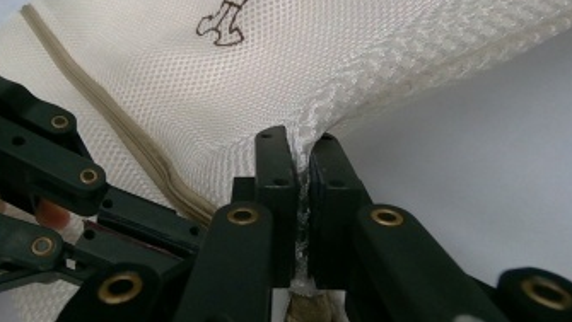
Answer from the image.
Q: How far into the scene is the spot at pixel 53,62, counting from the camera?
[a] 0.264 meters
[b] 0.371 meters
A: [a]
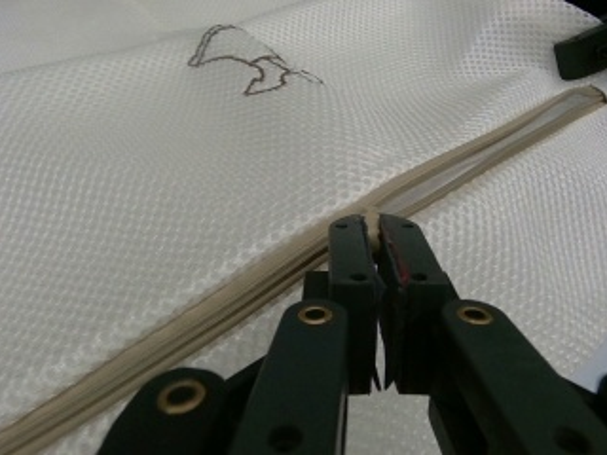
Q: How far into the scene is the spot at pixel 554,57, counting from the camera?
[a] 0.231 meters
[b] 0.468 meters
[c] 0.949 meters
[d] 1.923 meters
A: [a]
